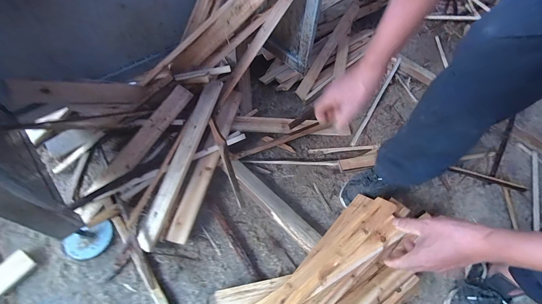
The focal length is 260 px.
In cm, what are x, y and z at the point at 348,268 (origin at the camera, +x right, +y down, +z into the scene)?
(17.1, 25.8, 56.9)

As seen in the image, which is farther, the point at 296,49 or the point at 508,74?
the point at 296,49

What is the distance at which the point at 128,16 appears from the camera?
70.9 centimetres

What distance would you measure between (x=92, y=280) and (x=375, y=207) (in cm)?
72.2

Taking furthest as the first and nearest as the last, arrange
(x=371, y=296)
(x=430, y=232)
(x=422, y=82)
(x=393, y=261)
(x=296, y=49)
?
(x=422, y=82) > (x=296, y=49) > (x=371, y=296) > (x=393, y=261) > (x=430, y=232)

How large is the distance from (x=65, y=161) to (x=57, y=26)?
37.2 cm

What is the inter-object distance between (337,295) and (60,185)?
0.819 metres

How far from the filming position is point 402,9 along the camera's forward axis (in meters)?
0.352

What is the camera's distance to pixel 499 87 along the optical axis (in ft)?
1.344

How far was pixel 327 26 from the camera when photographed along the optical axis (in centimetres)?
116.9

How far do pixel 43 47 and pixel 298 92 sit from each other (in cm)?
75.8

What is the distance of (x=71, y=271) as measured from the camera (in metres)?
0.644

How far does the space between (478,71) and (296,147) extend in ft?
1.831

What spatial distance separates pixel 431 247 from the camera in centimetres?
37.3

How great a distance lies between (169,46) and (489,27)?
2.650 feet

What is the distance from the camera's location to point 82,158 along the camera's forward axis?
756 millimetres

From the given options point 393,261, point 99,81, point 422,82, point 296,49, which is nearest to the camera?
point 393,261

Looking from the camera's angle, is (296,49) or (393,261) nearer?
(393,261)

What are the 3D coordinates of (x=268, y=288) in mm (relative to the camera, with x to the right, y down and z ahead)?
(-5, 336, 634)

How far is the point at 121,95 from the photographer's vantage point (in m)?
0.745

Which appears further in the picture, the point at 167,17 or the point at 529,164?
the point at 529,164

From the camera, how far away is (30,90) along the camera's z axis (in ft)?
2.029

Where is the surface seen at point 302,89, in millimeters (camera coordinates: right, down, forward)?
(121, -242, 998)
